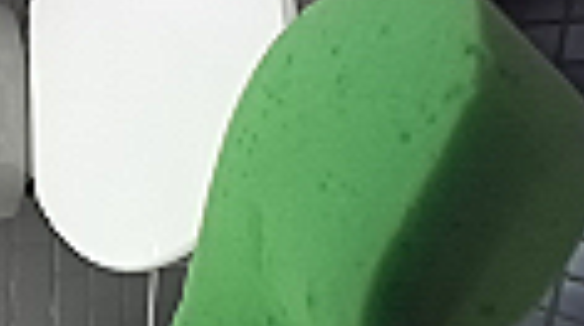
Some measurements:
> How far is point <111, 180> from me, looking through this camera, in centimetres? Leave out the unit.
39.8
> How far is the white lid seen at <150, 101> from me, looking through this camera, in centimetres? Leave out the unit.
35.2
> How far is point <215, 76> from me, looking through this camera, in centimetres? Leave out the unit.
29.9
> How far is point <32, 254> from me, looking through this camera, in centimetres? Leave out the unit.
83.0
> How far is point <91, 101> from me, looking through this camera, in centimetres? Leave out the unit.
42.5
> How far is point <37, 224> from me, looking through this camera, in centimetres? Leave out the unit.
83.0
